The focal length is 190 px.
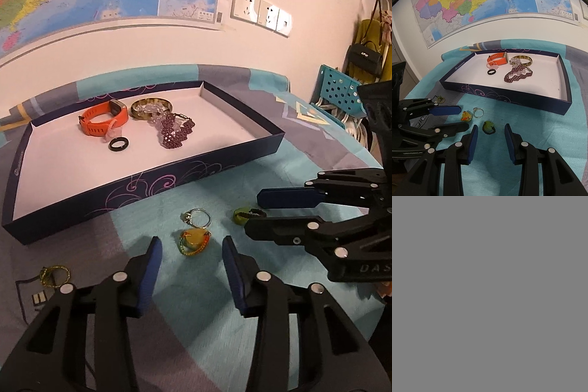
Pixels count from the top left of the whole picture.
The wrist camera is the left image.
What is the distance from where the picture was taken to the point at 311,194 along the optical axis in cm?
13.2

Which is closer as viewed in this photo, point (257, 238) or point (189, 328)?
point (189, 328)

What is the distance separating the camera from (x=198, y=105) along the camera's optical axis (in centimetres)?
27.5

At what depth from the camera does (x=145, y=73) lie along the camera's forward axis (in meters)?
0.290

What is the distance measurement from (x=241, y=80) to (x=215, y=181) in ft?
1.282

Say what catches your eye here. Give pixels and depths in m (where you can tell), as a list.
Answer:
- blue crate [337,91]
- yellow pendant [194,241]: 0.124 m
- small gold-green trinket [53,274]: 0.097 m
- navy tray [141,192]: 0.142 m
- black handbag [365,58]
- black ring [118,144]

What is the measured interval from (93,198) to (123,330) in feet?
0.312

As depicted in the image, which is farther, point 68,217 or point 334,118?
point 334,118

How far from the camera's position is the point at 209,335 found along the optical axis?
0.092 m

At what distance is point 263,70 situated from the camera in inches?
17.36

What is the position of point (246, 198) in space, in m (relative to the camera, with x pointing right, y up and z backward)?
(0.047, -0.002, -0.166)

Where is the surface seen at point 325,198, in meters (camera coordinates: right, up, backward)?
(0.108, -0.002, -0.127)

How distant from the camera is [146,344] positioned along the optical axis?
8.3 cm

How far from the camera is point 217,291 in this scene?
4.40 inches

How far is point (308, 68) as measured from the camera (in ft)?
1.724

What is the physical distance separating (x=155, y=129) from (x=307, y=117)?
0.338 m

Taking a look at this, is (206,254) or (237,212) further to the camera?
(237,212)

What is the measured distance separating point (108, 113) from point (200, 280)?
245 millimetres
